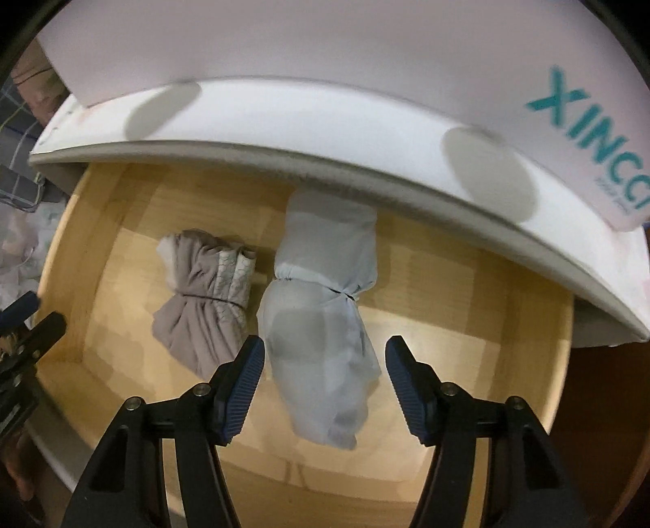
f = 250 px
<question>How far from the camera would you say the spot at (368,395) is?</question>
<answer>16.1 centimeters</answer>
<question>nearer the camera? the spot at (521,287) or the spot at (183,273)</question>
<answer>the spot at (183,273)</answer>
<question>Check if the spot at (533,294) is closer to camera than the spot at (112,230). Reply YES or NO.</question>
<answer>YES</answer>
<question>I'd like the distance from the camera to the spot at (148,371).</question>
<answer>16.0 centimeters</answer>
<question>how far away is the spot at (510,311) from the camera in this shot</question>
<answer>17.0 centimeters</answer>
